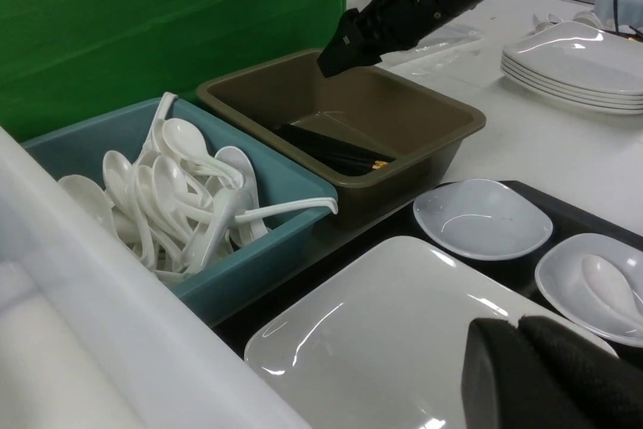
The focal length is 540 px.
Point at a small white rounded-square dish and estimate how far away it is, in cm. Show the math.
Location: (473, 215)
Endpoints: (415, 219), (549, 219)
Size in pixels = 549 − 415 = 134 px
True size ≈ 13.7 cm
Depth = focal length × true size / size in pixels = 540 × 13.7 / 134 = 55.2 cm
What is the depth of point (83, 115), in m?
0.607
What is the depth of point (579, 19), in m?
1.129
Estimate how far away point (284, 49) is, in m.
0.769
